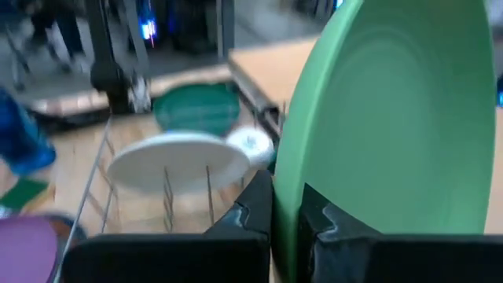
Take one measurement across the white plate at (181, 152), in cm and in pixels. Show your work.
Physical span: about 21.2 cm
Opposite edges: (112, 162), (248, 162)
Span in the image = 248 - 112 = 136 px
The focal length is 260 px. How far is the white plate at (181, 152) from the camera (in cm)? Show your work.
Depth = focal length * physical span / span in the image = 260 * 21.2 / 136 = 40.5 cm
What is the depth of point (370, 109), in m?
0.147
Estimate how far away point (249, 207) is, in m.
0.074
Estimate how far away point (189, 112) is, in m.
0.784
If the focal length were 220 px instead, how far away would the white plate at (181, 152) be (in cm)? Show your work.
Depth = focal length * physical span / span in the image = 220 * 21.2 / 136 = 34.3 cm
